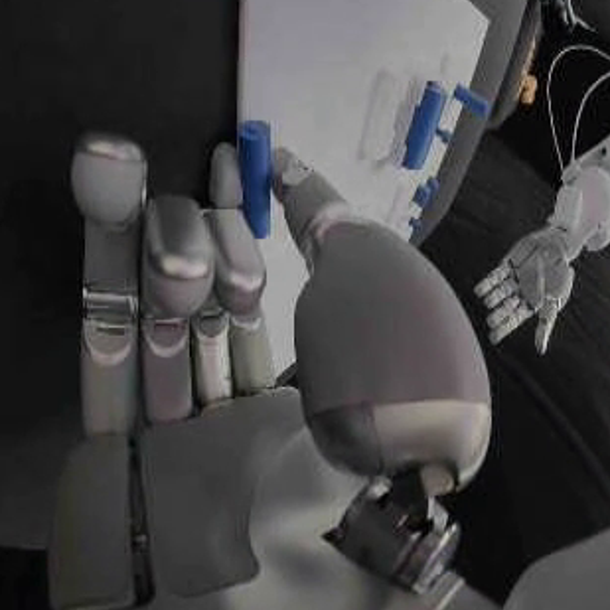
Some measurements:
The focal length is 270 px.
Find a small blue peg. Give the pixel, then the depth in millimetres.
(255, 174), 117 millimeters

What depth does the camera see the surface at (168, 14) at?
57 millimeters

